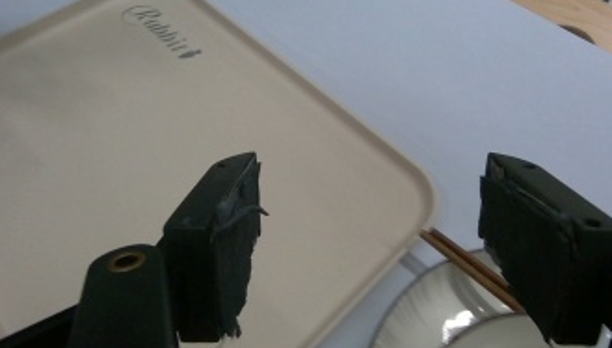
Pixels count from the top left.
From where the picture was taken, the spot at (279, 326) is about 244 millimetres away.
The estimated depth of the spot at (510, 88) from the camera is 323 millimetres.
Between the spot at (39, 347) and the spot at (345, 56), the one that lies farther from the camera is the spot at (345, 56).
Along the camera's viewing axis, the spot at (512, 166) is 89 millimetres out.
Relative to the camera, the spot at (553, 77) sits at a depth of 325 millimetres.
